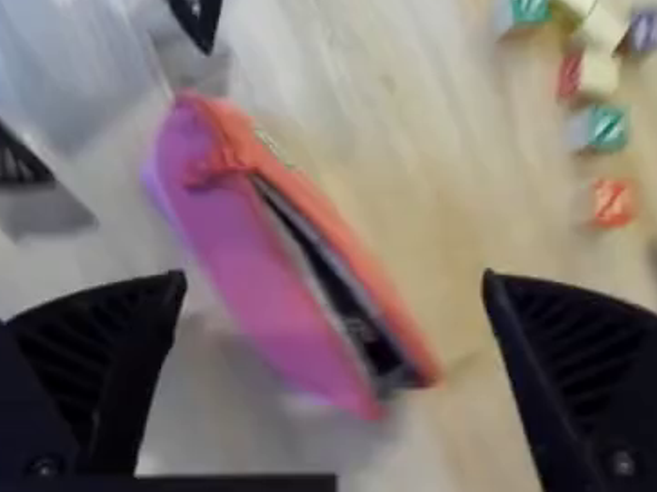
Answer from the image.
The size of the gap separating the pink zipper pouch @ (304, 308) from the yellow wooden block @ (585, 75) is 232 mm.
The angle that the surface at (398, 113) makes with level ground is 0°.
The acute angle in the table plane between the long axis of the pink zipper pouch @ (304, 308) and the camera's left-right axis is 48°.
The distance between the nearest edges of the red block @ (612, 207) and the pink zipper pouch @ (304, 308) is 171 mm.
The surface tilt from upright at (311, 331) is 38°.
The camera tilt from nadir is 14°.
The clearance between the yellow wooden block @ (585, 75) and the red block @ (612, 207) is 61 mm.
